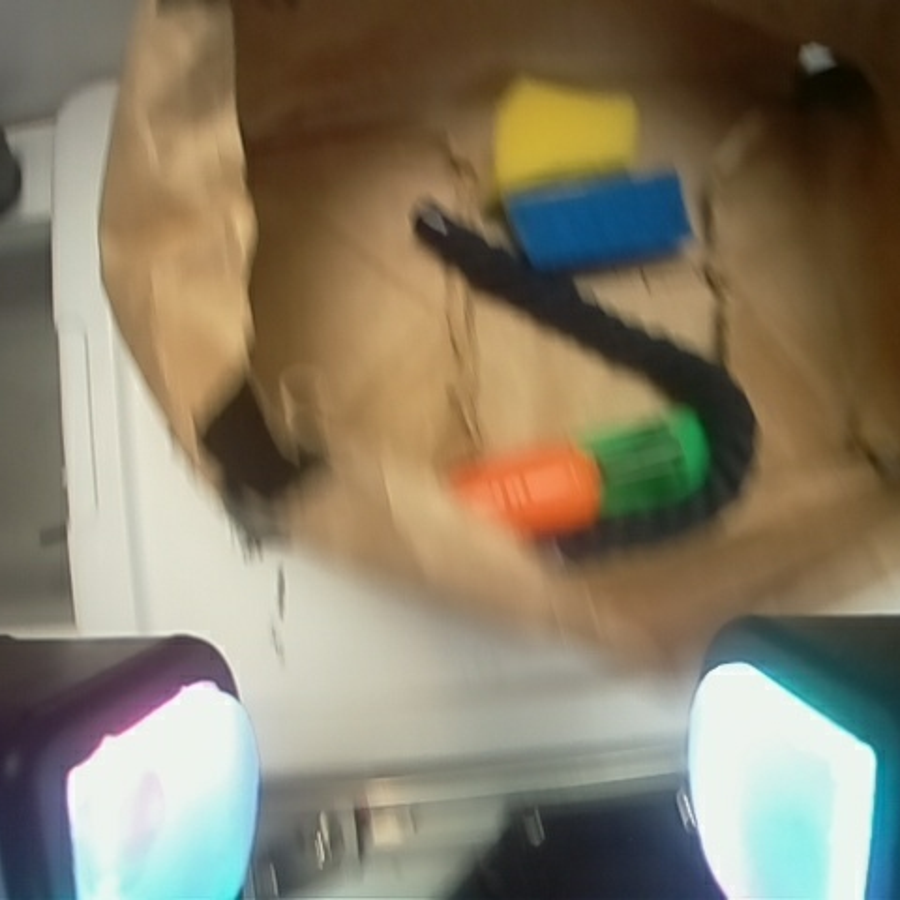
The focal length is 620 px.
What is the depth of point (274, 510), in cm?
14.1
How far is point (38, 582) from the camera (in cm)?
26.5
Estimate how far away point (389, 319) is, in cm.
24.7
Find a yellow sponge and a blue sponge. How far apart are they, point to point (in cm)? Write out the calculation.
Yellow sponge: pixel (557, 132), depth ≈ 22.6 cm
Blue sponge: pixel (599, 224), depth ≈ 22.8 cm
Gap in the image plane ≈ 3.8 cm
Depth gap = 22.8 - 22.6 = 0.2 cm
Total distance = √(gap in the image plane² + depth gap²) = √(3.8² + 0.2²) = 3.8 cm
